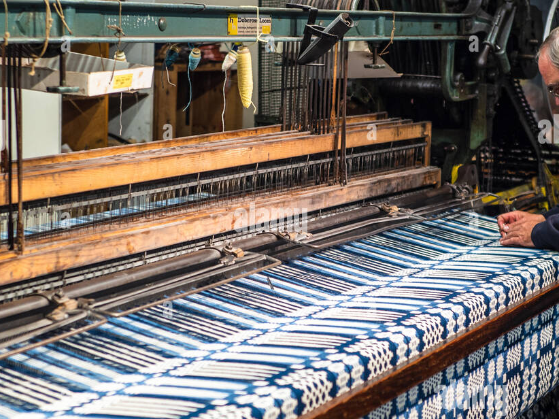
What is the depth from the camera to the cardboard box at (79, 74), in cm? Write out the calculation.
Opposite edges: (23, 67), (152, 84)
True size across the line of sight ≈ 29.7 cm
Apparent size = sqrt((152 - 23)^2 + (84 - 67)^2) = 130 px
Focal length ≈ 940 px
Depth = focal length * true size / apparent size = 940 * 29.7 / 130 = 214.8 cm
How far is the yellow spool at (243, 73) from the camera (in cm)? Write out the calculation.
Opposite edges: (243, 45), (246, 107)
True size across the line of sight ≈ 17.2 cm
Apparent size = sqrt((246 - 243)^2 + (107 - 45)^2) = 62 px
Depth = focal length * true size / apparent size = 940 * 17.2 / 62 = 260.8 cm
